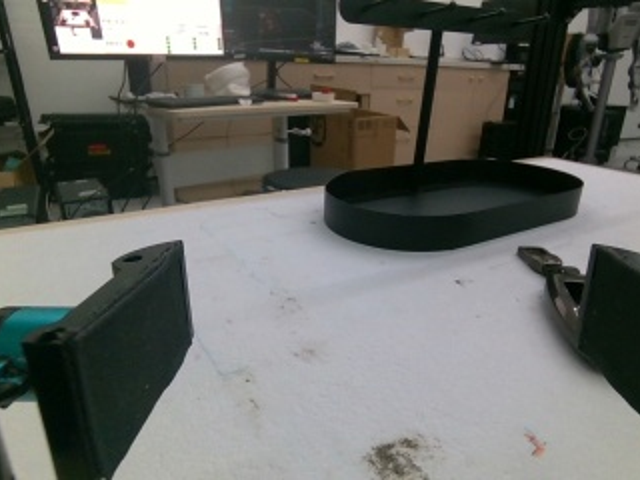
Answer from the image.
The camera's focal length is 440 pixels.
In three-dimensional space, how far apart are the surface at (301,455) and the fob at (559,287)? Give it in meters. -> A string stretched from the surface at (301,455) to the fob at (559,287) would measure 0.180 metres.
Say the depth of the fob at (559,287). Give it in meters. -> Looking through the camera, the fob at (559,287) is about 0.250 metres away.
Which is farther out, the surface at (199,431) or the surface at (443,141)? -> In terms of distance to the camera, between the surface at (199,431) and the surface at (443,141) the larger belongs to the surface at (443,141).
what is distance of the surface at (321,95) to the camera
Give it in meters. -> Along the camera's viewing axis, the surface at (321,95) is 1.805 metres out.
